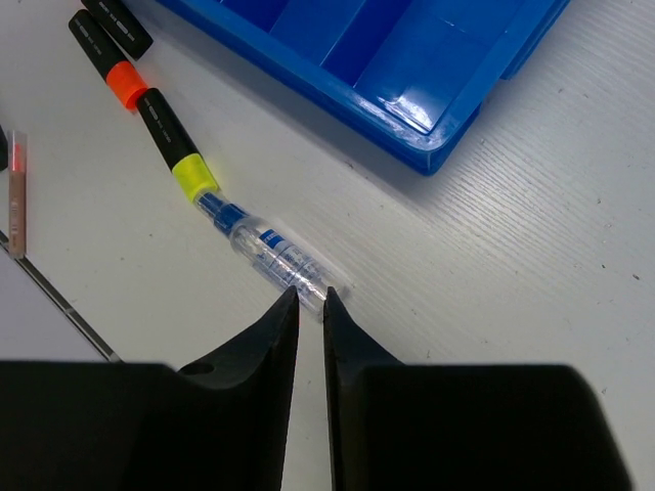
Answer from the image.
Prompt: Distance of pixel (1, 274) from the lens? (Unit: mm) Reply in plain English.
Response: The estimated depth of pixel (1, 274) from the camera is 378 mm.

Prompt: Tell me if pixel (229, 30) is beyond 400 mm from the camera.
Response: Nope

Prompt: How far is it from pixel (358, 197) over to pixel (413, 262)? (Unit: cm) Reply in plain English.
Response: From pixel (358, 197) to pixel (413, 262) it is 6.1 cm.

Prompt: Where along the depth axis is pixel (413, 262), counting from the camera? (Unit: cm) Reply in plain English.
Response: The camera is separated from pixel (413, 262) by 28.0 cm.

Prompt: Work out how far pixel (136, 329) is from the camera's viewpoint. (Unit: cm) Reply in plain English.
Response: Seen from the camera, pixel (136, 329) lies at a depth of 34.0 cm.

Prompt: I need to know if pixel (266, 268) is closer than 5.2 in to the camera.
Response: Nope

